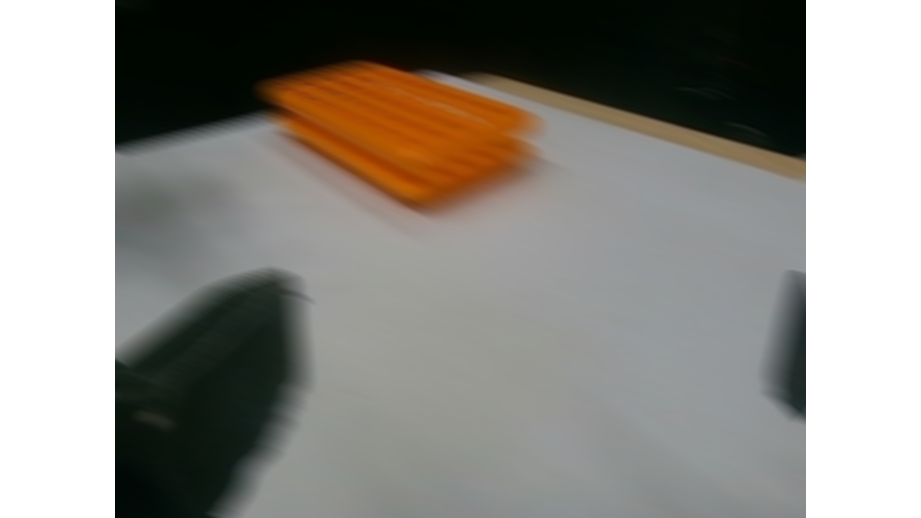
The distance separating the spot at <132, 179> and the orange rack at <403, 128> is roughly twenty-five centimetres.
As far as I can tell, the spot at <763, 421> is twenty-one centimetres from the camera.
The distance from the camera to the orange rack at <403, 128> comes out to thirty-eight centimetres.
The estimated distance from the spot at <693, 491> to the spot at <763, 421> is five centimetres.
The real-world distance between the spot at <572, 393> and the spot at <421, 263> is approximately thirteen centimetres.
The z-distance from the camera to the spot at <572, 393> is twenty-two centimetres.
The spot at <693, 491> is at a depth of eighteen centimetres.
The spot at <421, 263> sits thirty-one centimetres from the camera.
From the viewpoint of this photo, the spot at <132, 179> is forty-four centimetres away.
